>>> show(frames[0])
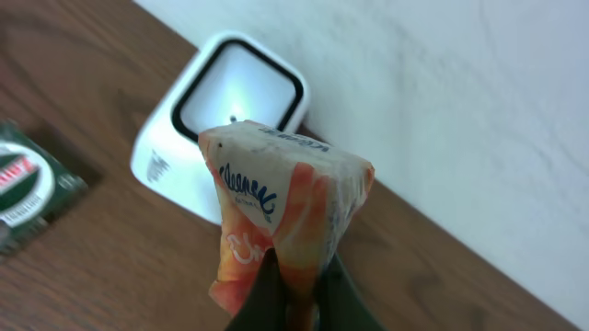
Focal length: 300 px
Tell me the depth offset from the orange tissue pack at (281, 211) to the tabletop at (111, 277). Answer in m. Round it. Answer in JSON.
{"estimate_m": 0.12}

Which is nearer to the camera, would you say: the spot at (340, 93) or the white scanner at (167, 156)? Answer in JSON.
{"estimate": "white scanner at (167, 156)"}

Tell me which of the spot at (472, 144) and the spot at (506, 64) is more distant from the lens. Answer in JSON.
{"estimate": "spot at (472, 144)"}

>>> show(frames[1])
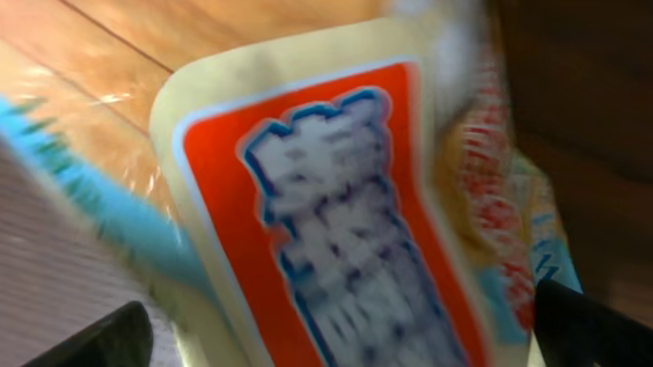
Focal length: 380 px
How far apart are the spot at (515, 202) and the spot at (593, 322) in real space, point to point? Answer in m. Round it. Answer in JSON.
{"estimate_m": 0.04}

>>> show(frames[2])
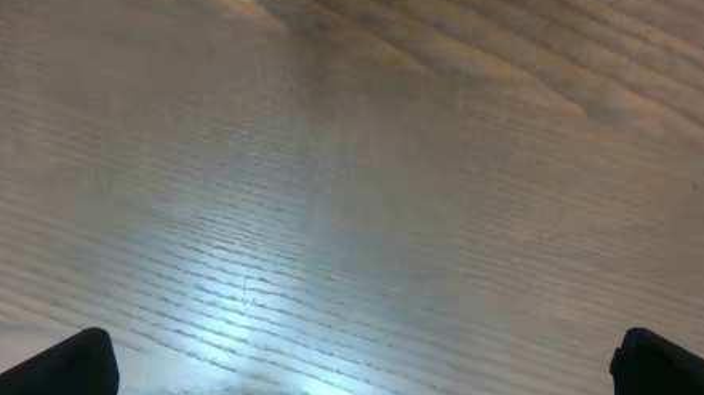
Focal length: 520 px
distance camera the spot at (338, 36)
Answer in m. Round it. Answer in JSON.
{"estimate_m": 0.26}

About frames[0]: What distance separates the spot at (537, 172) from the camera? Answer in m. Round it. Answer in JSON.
{"estimate_m": 0.24}

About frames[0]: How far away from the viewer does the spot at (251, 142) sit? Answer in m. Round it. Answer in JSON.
{"estimate_m": 0.09}

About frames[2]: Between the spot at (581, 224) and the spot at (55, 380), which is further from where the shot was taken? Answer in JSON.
{"estimate": "spot at (581, 224)"}

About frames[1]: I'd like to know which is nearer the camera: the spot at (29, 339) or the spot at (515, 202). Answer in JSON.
{"estimate": "spot at (515, 202)"}

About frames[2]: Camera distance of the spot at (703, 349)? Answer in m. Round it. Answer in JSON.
{"estimate_m": 0.29}

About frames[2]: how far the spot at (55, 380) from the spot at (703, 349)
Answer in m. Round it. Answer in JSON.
{"estimate_m": 0.33}

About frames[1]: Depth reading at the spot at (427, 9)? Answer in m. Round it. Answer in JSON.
{"estimate_m": 0.10}

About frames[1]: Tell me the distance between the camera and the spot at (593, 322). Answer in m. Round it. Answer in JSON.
{"estimate_m": 0.07}

